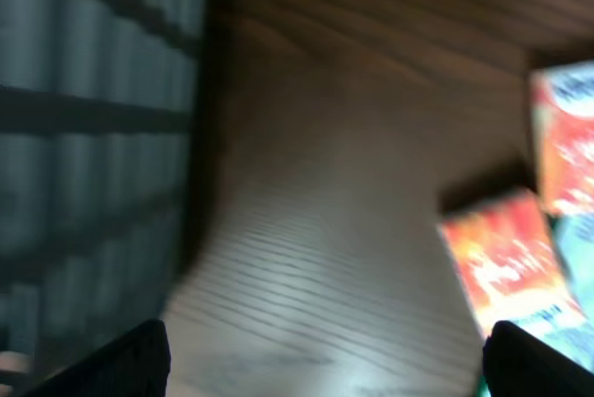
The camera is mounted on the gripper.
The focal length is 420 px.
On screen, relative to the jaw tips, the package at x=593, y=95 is higher.
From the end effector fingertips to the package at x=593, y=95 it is 194 millimeters.
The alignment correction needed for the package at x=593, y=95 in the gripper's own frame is 135 millimeters right and 28 millimeters up.
